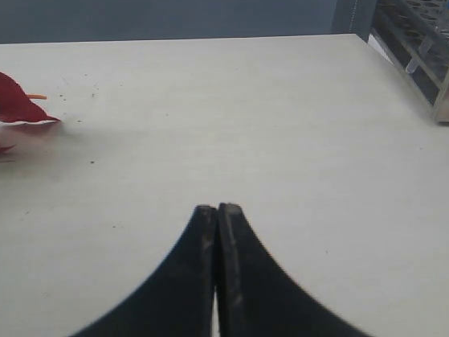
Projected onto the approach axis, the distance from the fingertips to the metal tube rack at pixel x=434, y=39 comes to 14 inches.
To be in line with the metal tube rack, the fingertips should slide 10 inches to the right.
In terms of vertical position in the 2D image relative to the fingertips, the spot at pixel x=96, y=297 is further down.
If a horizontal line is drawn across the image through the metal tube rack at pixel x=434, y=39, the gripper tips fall below it.
